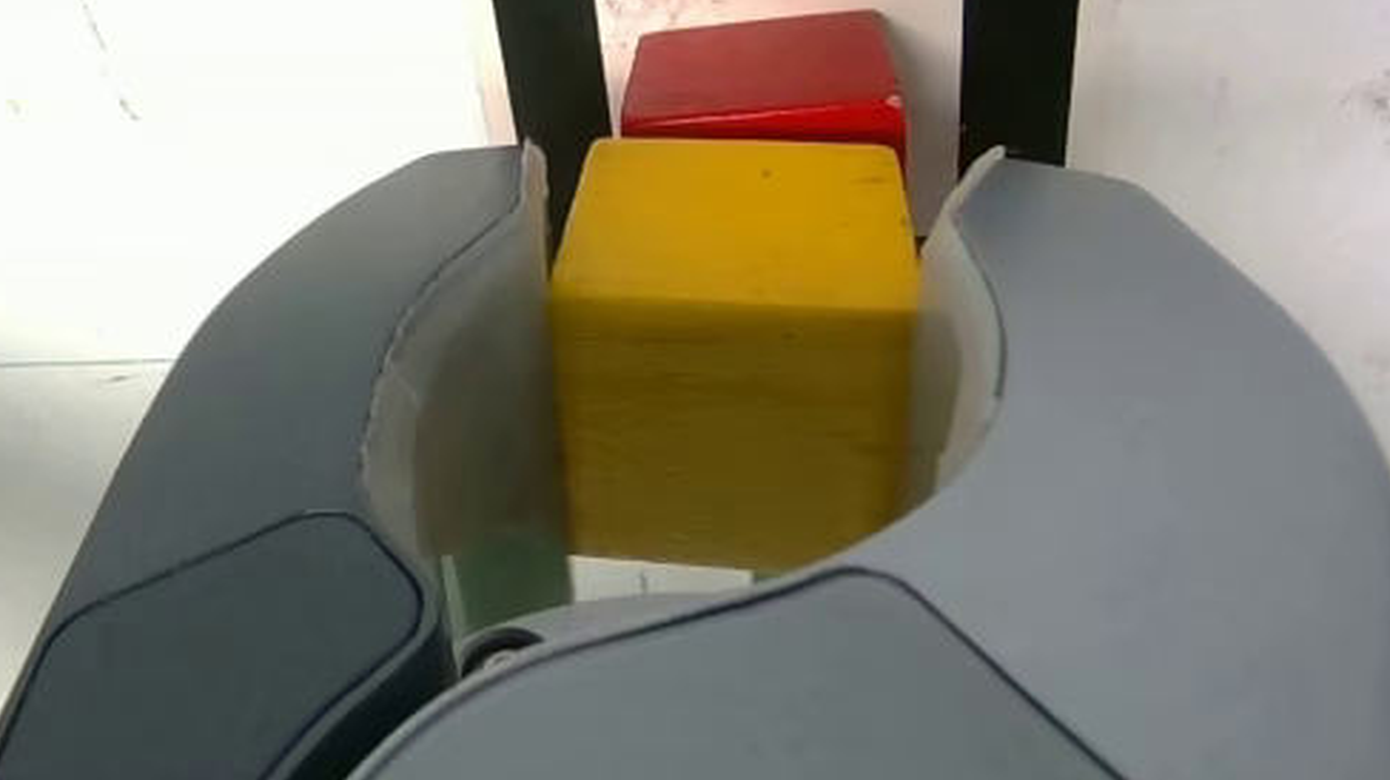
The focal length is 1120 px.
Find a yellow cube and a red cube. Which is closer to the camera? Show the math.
Yellow cube: pixel (733, 274), depth: about 11.9 cm
Red cube: pixel (790, 75), depth: about 16.6 cm
Depths: 11.9 < 16.6
Answer: yellow cube
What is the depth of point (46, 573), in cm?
29.9
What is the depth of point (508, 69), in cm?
20.3
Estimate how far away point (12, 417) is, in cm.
26.9
